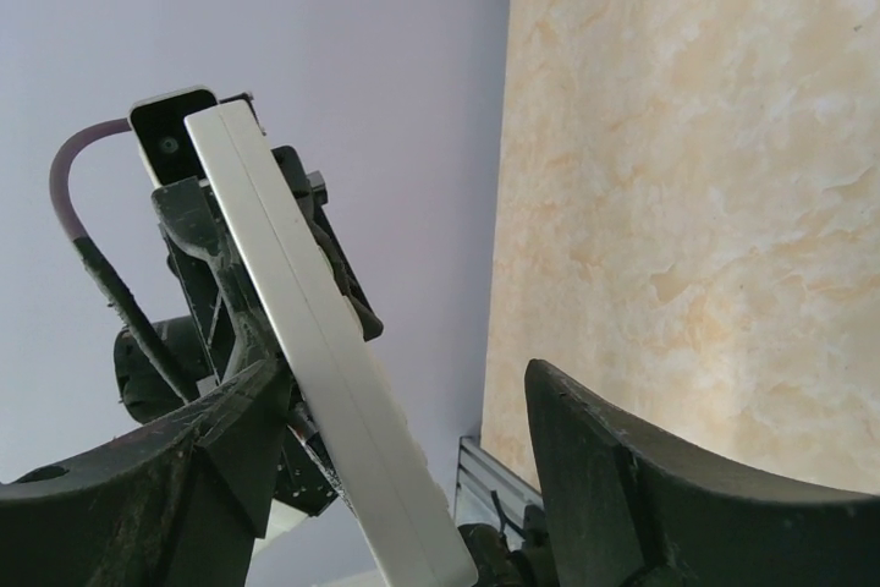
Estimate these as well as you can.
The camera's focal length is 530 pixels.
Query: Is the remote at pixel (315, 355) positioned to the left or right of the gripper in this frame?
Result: left
